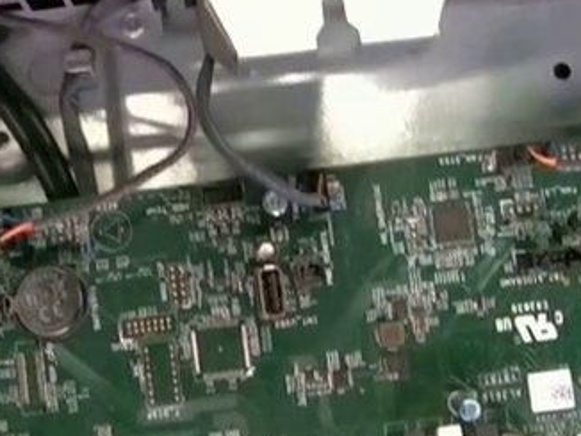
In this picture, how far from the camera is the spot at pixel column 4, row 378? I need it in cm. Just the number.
20.0
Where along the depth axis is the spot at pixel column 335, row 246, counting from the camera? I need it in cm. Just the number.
21.6
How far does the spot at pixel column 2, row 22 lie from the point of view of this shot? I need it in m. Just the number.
0.223
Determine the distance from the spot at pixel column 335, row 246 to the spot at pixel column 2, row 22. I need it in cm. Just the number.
12.9
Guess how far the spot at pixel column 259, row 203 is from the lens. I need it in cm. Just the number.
21.5
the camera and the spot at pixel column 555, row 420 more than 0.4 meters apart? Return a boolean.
False
